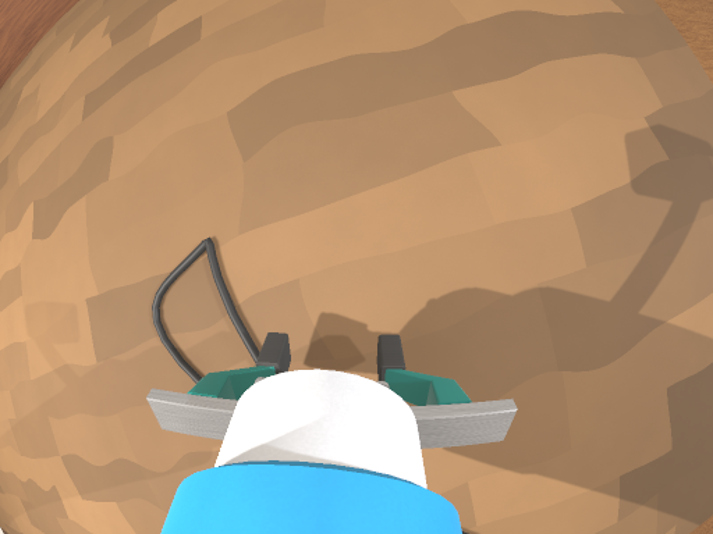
**From the gripper's perspective, how far above or below its aim is the spot at (368, 166), in cm?**
up: 7.0cm

**teleop check: sideways distance from claw to the spot at (52, 88), in cm?**
left: 34.6cm

**What is the lateral distance, with direction, from the gripper tips to the spot at (281, 235), in cm?**
left: 2.9cm

**Should the end effector go left or right so it's aligned with the spot at (368, 166)?**
right

**In the tool frame, what's the up-or-down component of the offset to the spot at (52, 88) from the tool axis, in cm?**
up: 18.5cm

